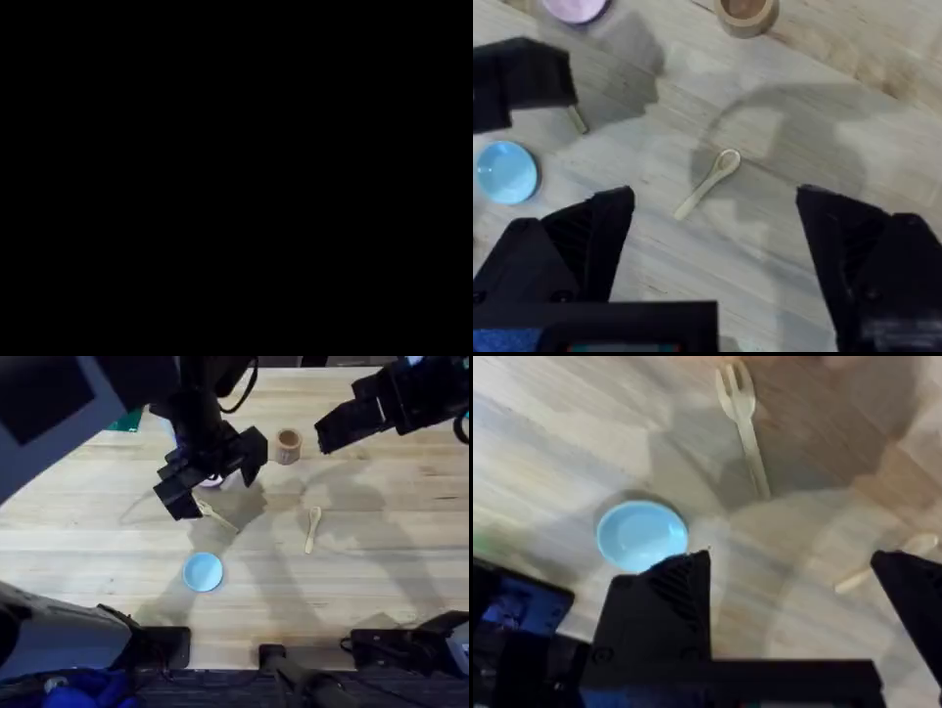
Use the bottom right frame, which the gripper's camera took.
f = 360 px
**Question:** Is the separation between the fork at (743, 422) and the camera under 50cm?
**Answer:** Yes

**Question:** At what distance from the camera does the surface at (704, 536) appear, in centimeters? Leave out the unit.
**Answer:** 33.0

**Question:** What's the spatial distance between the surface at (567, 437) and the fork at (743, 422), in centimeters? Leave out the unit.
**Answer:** 13.0

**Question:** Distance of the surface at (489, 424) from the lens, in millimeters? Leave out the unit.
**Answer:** 253

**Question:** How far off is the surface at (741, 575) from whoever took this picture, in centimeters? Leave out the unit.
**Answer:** 36.6

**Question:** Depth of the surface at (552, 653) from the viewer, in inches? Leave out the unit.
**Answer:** 16.0

